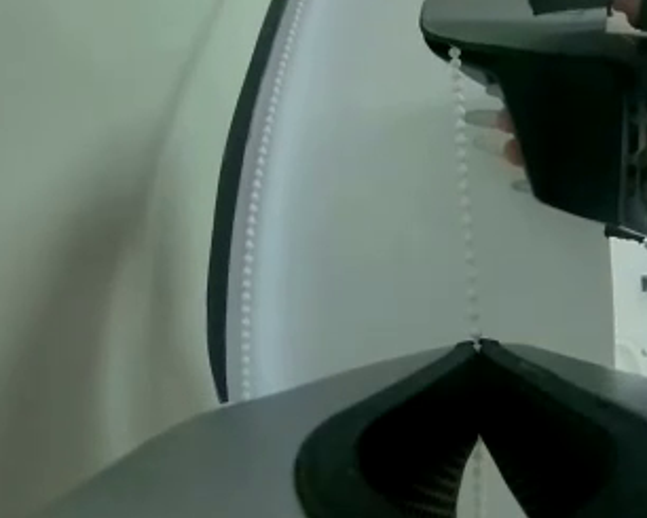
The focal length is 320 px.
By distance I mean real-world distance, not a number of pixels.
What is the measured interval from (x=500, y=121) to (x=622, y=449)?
14.3 centimetres

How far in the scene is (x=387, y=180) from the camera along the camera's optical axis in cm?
18.0

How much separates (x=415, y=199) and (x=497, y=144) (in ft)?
0.190

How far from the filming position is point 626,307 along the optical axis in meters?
1.172

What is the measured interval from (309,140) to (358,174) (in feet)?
0.133

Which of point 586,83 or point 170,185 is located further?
point 170,185

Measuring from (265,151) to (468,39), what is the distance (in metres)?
0.144

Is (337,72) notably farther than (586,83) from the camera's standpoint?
Yes

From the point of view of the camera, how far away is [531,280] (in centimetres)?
14.5

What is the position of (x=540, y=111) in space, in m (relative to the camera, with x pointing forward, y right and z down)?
(0.095, 0.081, -0.058)

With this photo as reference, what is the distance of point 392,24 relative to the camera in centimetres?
18.4

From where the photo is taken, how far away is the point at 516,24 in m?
0.073

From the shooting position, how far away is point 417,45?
0.176 metres

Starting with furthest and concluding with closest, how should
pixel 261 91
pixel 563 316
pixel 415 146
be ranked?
pixel 261 91
pixel 415 146
pixel 563 316

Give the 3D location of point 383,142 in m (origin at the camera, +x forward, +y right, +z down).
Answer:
(0.182, 0.033, -0.069)

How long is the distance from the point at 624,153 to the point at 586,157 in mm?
16

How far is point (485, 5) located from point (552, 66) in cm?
3.5

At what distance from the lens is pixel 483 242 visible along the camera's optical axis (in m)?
0.157

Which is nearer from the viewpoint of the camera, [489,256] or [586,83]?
[586,83]

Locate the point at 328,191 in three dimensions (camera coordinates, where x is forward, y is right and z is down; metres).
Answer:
(0.193, 0.002, -0.040)

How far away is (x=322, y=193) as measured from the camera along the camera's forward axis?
0.195 meters

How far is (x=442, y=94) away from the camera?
0.551ft

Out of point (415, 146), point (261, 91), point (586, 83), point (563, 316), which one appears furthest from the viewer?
point (261, 91)
